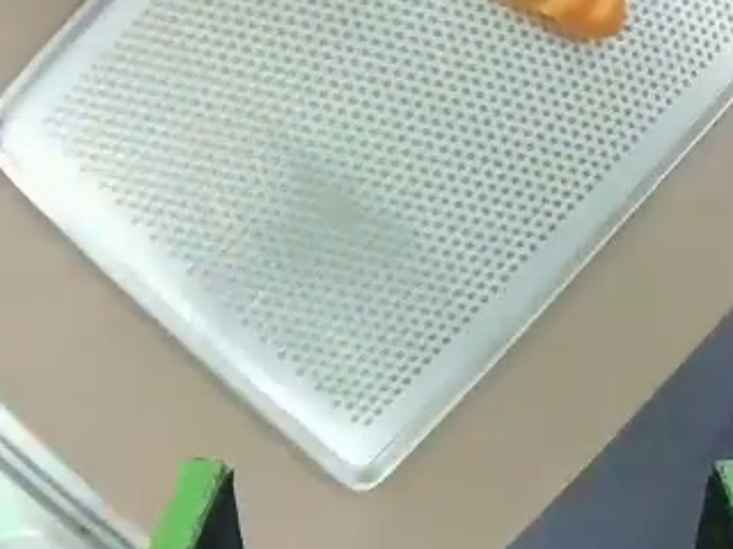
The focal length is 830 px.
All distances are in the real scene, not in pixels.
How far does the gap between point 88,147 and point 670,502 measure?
1.352 metres

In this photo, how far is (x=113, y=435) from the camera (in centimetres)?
47.3

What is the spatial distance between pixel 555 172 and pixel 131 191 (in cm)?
24.1

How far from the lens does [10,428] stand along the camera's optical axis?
603 millimetres

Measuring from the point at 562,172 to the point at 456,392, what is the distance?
141mm

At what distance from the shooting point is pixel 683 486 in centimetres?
146.5

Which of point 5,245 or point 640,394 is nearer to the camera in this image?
point 5,245

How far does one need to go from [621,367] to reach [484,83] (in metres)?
0.190

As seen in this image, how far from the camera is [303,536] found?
48.9 centimetres

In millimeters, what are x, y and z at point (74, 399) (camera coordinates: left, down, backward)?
(174, 74, -468)

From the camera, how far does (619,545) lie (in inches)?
58.07

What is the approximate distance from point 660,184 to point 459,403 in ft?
0.585

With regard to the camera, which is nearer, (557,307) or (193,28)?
(193,28)

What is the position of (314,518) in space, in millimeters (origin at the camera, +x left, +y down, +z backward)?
(33, 147, -488)

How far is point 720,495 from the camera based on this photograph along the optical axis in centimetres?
12.0

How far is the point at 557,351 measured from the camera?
0.483 m

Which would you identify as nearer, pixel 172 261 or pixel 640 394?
pixel 172 261

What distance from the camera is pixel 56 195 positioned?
450mm

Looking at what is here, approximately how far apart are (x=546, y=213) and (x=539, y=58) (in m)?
0.090

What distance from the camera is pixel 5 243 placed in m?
0.454

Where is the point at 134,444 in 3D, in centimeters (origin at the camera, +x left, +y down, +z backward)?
(13.9, 10.1, -47.4)
